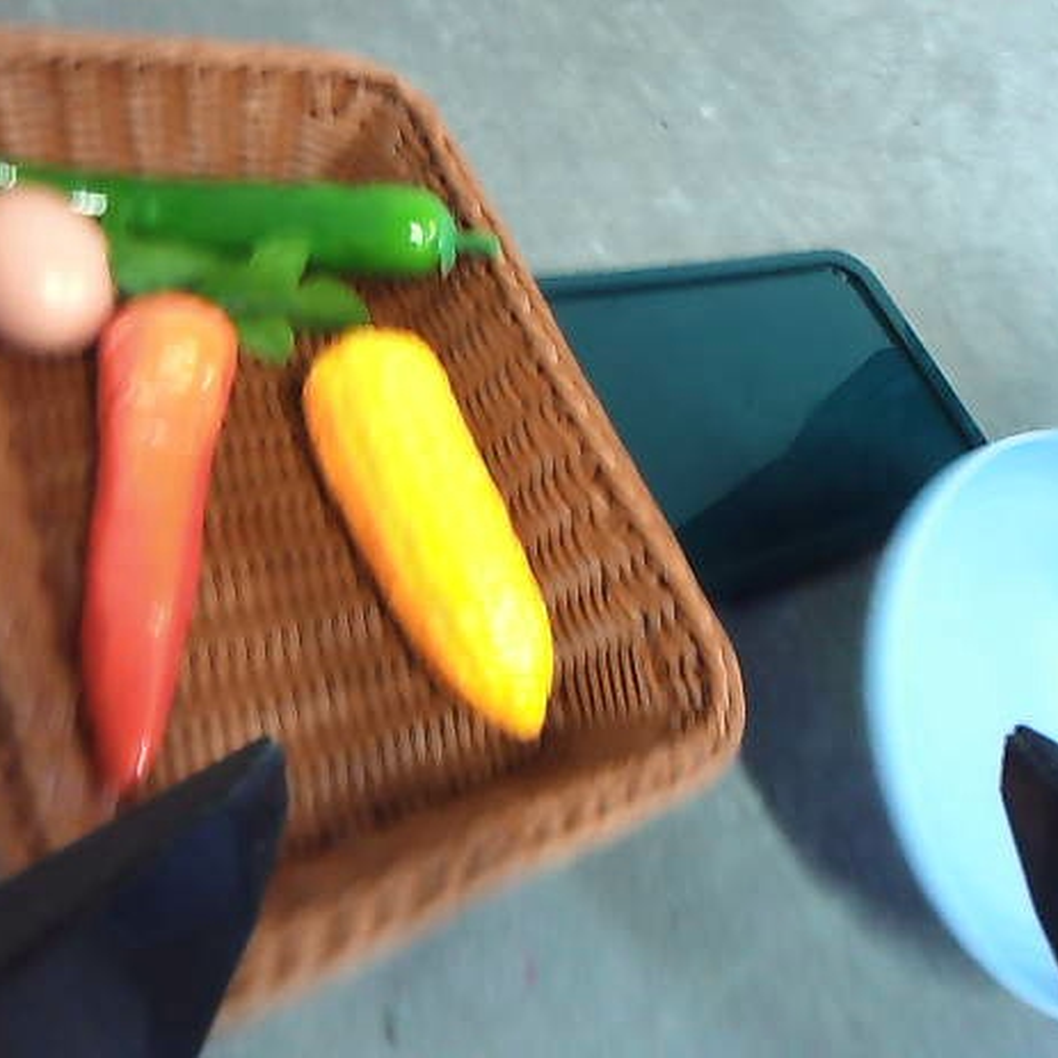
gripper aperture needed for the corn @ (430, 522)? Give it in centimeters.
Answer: roughly 5 centimeters
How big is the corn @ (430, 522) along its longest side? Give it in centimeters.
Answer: Around 14 centimeters long.
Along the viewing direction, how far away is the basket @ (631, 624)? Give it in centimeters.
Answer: Somewhere near 34 centimeters.
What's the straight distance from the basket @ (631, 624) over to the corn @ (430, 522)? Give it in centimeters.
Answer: That's roughly 7 centimeters.
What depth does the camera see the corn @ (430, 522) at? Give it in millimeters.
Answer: 314 millimeters.
